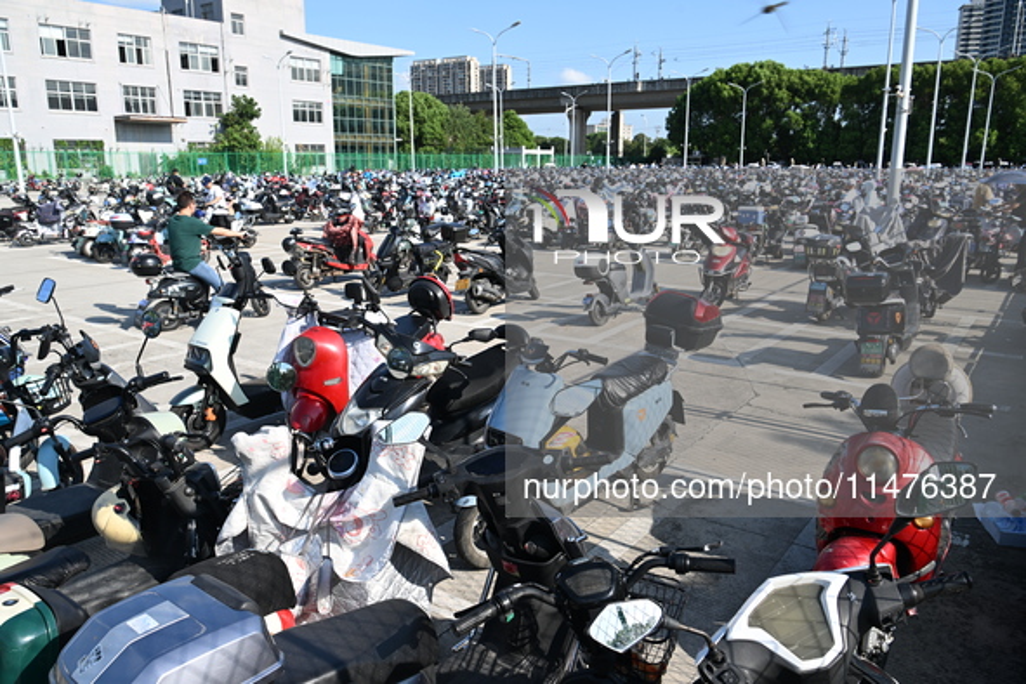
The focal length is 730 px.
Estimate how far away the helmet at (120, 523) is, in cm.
343.0
